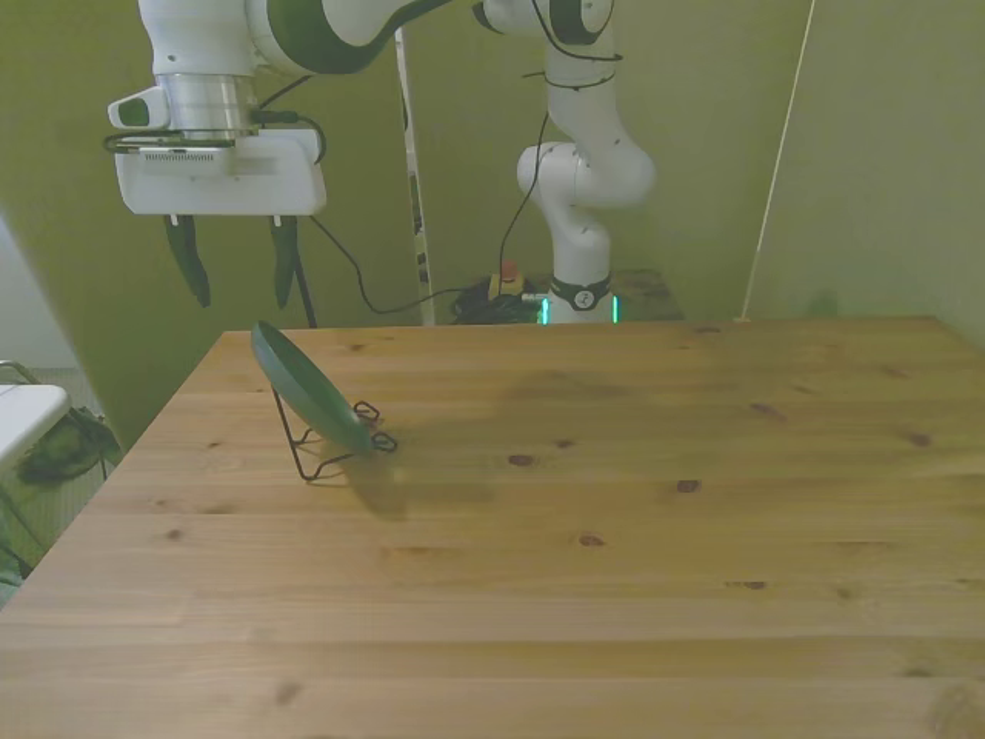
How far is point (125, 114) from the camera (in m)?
0.55
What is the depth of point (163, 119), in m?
0.55
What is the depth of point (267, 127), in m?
0.57
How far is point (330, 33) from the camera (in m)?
0.51
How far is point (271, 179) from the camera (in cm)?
58.0
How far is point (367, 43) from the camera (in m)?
0.54
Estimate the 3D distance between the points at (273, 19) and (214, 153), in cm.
13.6
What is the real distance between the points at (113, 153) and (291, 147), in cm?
17.6
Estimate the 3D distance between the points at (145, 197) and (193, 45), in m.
0.16
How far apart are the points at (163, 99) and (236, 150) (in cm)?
6.9
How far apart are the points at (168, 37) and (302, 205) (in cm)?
17.2
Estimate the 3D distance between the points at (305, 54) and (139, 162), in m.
0.21
